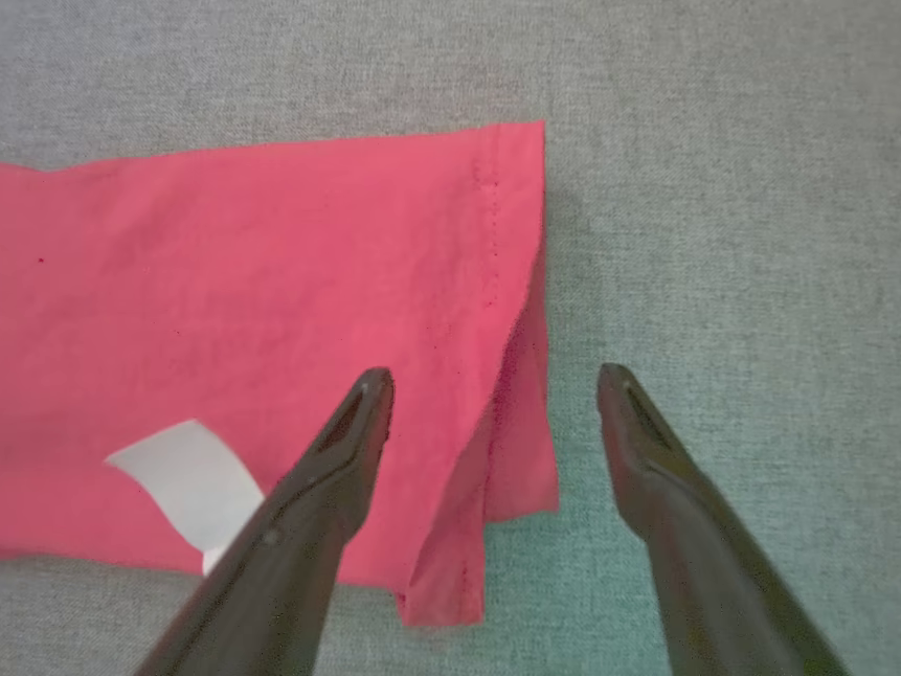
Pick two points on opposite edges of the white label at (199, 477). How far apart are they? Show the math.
Physical size ≈ 2.3 cm
Edge pixels: (161, 511), (231, 450)
Apparent size = √((231 − 161)² + (511 − 450)²) = 93 px
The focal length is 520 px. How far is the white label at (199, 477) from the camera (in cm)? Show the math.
Depth = focal length × physical size ÷ apparent size = 520 × 2.3 ÷ 93 = 12.9 cm
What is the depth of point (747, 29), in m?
0.165
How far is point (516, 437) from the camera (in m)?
0.131
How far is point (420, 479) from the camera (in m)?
0.129
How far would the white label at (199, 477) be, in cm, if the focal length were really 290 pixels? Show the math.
Depth = focal length × physical size ÷ apparent size = 290 × 2.3 ÷ 93 = 7.2 cm
